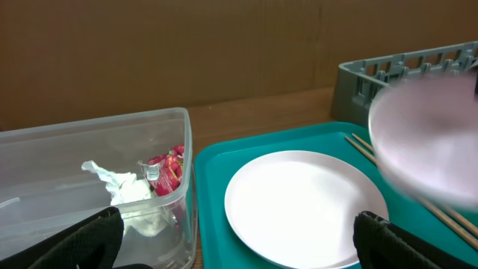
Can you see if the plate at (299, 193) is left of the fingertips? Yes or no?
no
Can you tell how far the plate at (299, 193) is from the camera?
31.4 cm.
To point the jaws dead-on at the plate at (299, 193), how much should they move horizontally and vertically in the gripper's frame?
7.8 cm to the right, 13.4 cm down.
